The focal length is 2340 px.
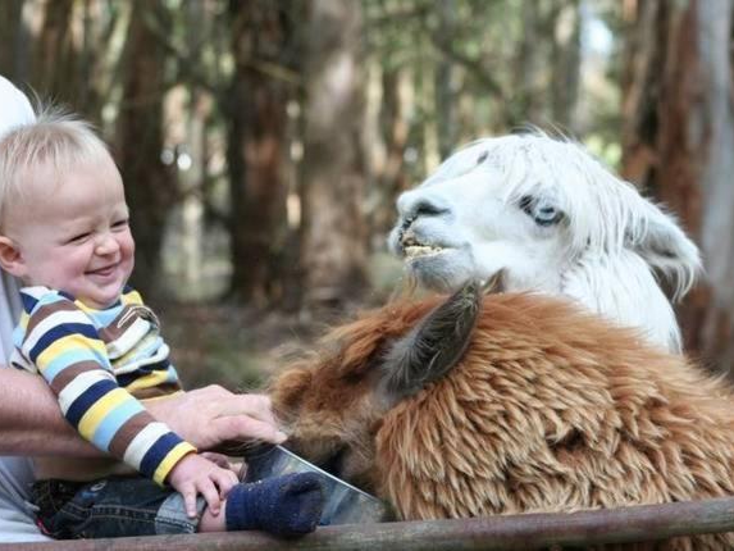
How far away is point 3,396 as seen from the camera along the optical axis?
4552 mm

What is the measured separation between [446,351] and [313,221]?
76.2ft

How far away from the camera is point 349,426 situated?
4.37 meters

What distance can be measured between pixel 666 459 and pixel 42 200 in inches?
60.3

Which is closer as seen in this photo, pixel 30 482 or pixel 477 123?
pixel 30 482

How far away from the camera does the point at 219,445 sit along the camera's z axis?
4.57 metres

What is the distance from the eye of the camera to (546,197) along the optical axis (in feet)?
22.2

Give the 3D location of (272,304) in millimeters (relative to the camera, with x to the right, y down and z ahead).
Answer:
(-1187, 361, 29244)

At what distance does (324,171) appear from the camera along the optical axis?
27145mm

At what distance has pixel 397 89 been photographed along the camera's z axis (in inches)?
2606

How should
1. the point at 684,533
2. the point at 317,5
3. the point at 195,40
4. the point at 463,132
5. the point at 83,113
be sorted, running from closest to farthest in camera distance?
the point at 684,533
the point at 83,113
the point at 317,5
the point at 195,40
the point at 463,132

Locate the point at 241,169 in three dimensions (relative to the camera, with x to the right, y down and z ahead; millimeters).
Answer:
(-1656, -1394, 30826)

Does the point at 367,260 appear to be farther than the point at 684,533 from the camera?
Yes

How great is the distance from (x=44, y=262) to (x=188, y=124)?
45.2 m

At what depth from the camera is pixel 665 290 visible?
7809mm

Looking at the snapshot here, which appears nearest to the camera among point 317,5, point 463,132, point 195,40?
point 317,5

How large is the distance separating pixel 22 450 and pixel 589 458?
1.31 meters

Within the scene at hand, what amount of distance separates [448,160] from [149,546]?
3.61 m

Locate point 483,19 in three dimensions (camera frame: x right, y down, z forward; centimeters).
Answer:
(297, -652, 5957)

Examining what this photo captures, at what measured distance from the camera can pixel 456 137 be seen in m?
57.4

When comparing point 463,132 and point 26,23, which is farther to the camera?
point 463,132

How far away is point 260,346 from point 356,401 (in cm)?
1918

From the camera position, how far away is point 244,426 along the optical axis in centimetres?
445
